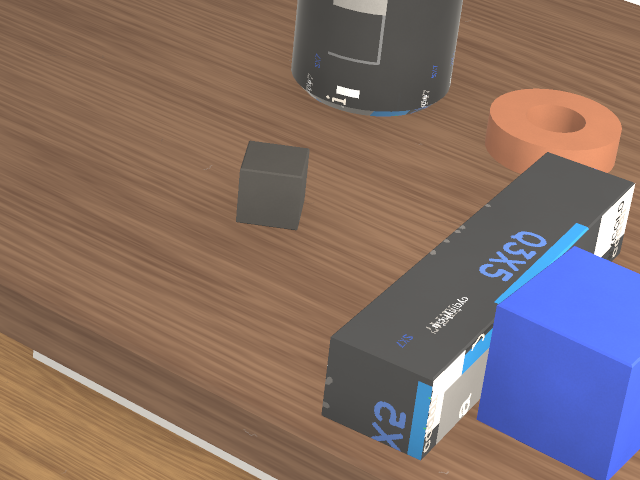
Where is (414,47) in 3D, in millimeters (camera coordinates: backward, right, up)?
(-882, 50, 102)

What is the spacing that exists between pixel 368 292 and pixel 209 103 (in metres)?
0.193

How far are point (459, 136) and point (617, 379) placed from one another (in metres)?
0.289

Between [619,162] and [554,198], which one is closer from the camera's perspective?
[554,198]

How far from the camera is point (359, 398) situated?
65.8 cm

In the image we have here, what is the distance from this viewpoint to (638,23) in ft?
3.442

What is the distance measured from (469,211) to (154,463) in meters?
1.153

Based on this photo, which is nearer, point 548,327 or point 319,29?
point 548,327

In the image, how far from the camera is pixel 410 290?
685 mm

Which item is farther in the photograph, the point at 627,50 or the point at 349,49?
the point at 627,50

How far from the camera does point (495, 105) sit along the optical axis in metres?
0.887

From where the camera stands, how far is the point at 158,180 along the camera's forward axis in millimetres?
824

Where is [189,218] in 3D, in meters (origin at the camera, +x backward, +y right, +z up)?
(-0.796, -0.062, 0.010)

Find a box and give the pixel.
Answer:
(454,301)

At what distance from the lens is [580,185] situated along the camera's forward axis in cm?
77.6

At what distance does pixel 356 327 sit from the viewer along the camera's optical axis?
2.160 ft

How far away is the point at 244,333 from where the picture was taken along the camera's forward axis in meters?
0.718

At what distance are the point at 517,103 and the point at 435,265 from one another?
214 mm
